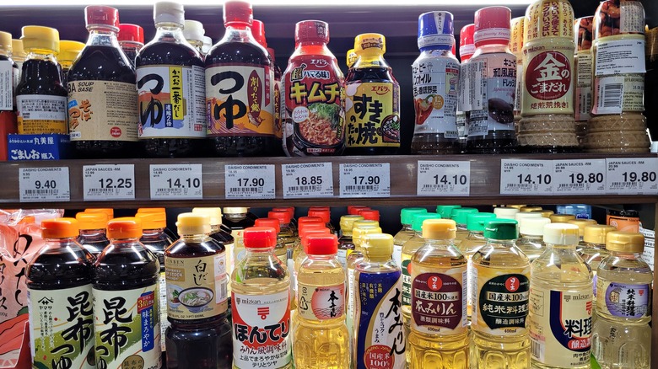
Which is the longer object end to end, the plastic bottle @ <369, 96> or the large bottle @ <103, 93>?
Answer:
the large bottle
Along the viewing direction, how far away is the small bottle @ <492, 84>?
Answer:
around 0.680 meters
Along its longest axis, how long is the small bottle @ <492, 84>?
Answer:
around 0.195 meters
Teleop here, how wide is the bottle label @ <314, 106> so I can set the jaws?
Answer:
around 0.076 meters
